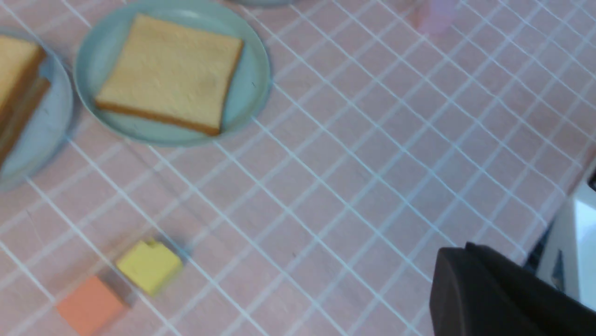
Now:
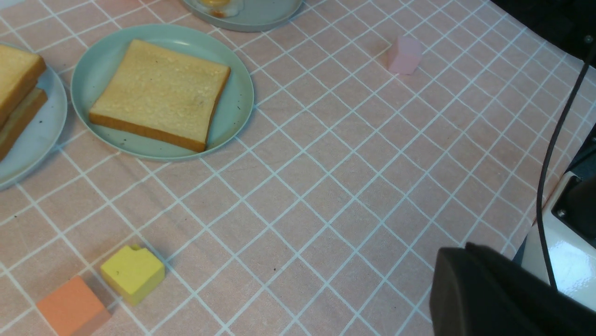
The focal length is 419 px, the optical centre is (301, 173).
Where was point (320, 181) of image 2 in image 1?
[341, 161]
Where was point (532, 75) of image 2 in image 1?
[577, 27]
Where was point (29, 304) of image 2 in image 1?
[47, 299]
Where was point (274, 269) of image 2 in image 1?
[294, 254]
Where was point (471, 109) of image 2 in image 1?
[507, 70]
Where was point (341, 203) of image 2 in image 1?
[363, 183]
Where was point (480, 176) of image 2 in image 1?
[513, 146]
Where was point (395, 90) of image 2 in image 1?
[423, 53]
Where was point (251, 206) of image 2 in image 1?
[268, 190]
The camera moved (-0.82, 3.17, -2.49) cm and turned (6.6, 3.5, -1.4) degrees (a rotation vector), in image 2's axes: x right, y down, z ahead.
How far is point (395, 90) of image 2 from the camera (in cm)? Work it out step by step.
Same point in image 1: (423, 53)
Lens distortion: small
Corrected for the turn = (423, 53) rotated by (-6.6, -3.5, 1.4) degrees = (395, 108)
Parallax in y = 108 - 90 = 18 px
Pixels from centre = 108 - 173 = -65 px
Depth = (focal length · move down - pixels from centre · move ahead) / parallax = (419 · 3.17 - (-65) · (-2.49)) / 18 = (1328.23 - 161.85) / 18 = 1166.38 / 18 = 64.8 cm
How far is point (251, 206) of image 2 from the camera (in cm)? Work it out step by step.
Same point in image 1: (268, 190)
Lens distortion: small
Corrected for the turn = (268, 190) rotated by (-6.6, -3.5, 1.4) degrees = (241, 238)
Parallax in y = 238 - 206 = 32 px
Pixels from centre = 238 - 173 = 65 px
Depth = (focal length · move down - pixels from centre · move ahead) / parallax = (419 · 3.17 - 65 · (-2.49)) / 32 = (1328.23 - (-161.85)) / 32 = 1490.08 / 32 = 46.6 cm
